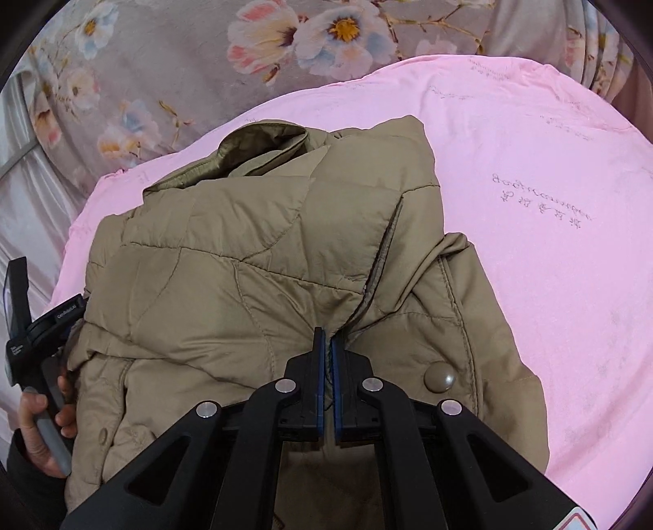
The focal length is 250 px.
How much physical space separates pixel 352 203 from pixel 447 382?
97 millimetres

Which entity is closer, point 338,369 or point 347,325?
point 338,369

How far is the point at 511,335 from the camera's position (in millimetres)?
96

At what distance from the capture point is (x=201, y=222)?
0.153m

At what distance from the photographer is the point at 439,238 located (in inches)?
4.79

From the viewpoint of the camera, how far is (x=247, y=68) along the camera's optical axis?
0.407 m

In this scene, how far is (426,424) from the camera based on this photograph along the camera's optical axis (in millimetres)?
63

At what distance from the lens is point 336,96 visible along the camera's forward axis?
387 mm

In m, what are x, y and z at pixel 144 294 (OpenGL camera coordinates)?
(-0.125, -0.015, -0.138)

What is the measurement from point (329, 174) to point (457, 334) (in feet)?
0.392

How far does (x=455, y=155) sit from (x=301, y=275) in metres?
0.195

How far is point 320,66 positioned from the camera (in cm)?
42.8

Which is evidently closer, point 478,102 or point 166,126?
point 478,102

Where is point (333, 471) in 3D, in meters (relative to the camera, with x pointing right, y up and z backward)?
(0.002, -0.078, -0.078)

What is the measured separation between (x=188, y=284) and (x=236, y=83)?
558 mm

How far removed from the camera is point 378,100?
33.7cm

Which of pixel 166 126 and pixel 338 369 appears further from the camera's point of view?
pixel 166 126
